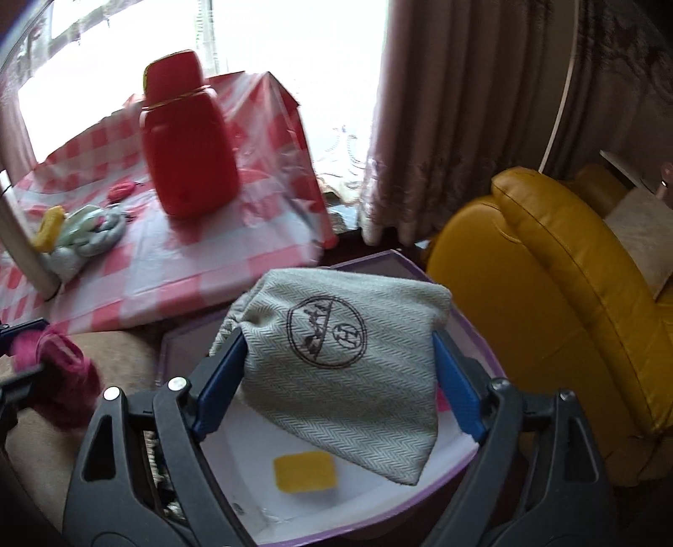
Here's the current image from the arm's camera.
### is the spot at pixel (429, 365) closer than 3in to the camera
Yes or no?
no

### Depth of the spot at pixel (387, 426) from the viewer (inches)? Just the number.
3.4

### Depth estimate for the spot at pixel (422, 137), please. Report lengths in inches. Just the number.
26.8

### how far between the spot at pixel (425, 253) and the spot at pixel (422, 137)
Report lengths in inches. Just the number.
17.0

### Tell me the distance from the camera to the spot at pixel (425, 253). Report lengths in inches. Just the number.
36.9

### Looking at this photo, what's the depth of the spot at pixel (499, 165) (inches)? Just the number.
35.0

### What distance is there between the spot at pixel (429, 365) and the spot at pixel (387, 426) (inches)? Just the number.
1.2

